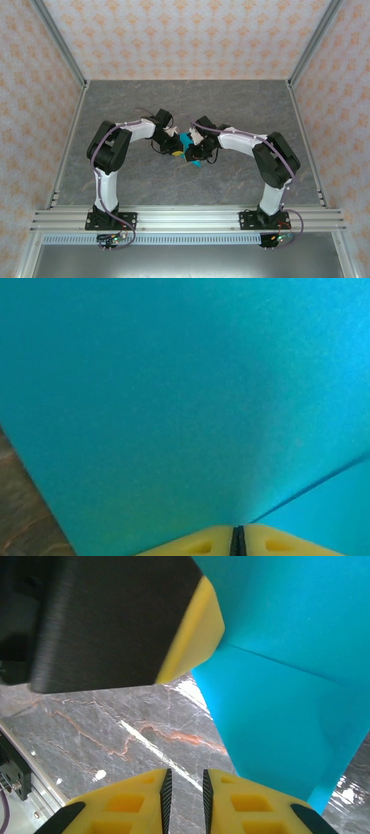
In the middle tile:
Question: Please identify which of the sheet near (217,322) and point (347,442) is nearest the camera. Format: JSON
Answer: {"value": "sheet near (217,322)"}

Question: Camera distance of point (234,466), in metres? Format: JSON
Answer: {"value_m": 0.081}

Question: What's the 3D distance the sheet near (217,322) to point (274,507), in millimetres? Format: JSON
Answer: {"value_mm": 58}

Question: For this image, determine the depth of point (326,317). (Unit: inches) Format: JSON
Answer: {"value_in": 2.8}

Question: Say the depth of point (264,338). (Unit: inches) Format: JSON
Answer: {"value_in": 2.6}

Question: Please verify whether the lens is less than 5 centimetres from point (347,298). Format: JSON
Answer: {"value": false}

